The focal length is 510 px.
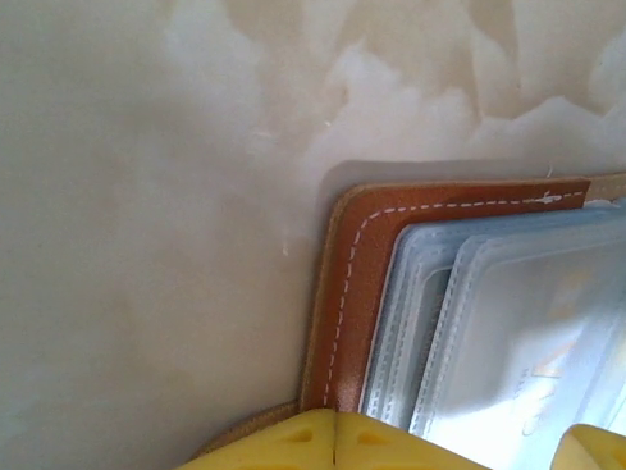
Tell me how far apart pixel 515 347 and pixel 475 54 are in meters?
0.06

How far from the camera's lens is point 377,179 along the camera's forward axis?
0.08 m

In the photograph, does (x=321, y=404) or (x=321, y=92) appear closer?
(x=321, y=92)

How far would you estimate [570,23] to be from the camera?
3.31 inches

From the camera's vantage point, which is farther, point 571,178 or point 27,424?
point 571,178

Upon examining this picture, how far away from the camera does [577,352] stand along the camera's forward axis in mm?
114

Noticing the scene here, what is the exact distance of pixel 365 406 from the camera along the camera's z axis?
92 millimetres

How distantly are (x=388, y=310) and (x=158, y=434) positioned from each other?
0.04 metres

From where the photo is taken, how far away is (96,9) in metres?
0.05

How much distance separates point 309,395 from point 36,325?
0.150ft

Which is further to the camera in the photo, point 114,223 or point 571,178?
point 571,178

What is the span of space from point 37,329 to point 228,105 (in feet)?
0.12

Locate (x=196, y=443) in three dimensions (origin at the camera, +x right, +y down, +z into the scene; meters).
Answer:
(-0.020, 0.035, 0.084)

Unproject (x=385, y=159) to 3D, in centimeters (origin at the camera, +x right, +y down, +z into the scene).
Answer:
(1.1, -1.2, 7.8)

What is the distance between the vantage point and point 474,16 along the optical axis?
74 mm

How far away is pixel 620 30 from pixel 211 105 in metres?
0.08

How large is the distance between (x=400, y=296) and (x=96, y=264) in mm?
47

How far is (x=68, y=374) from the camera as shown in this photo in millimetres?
68

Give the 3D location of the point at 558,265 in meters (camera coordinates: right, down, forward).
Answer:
(0.047, 0.006, 0.094)

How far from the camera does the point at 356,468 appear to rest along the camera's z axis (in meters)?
0.07

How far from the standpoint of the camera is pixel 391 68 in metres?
0.07
